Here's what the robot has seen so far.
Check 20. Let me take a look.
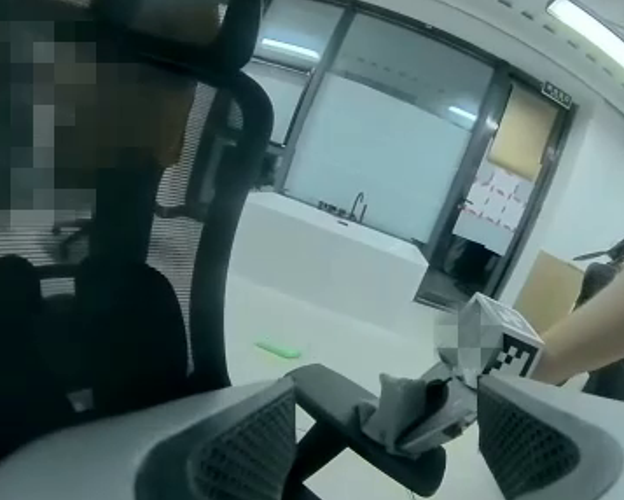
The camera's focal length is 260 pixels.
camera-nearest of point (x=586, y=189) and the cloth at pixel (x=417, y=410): The cloth at pixel (x=417, y=410)
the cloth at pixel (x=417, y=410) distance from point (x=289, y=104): 2.9 m
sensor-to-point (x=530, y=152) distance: 2.0 m
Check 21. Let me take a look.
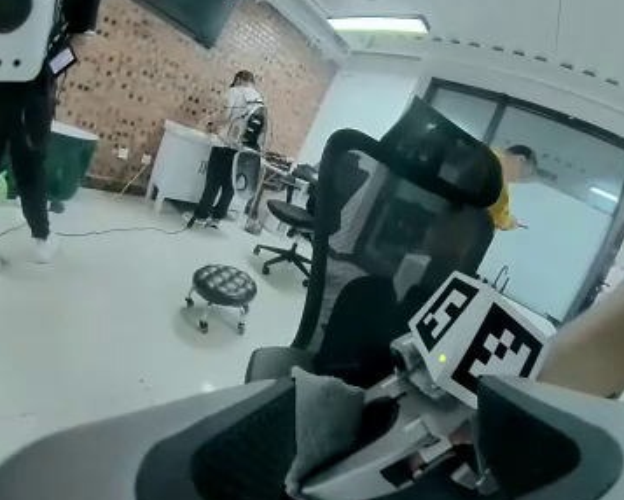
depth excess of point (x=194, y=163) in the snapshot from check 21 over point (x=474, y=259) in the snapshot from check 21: 2.1 m
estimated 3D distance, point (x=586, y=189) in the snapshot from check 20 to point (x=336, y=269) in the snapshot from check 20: 2.6 m
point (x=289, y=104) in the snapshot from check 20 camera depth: 2.6 m
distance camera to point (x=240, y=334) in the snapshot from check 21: 1.5 m
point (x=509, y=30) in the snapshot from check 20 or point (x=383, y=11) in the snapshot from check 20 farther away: Point (x=383, y=11) in the snapshot from check 20
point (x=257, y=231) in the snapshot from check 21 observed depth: 3.2 m
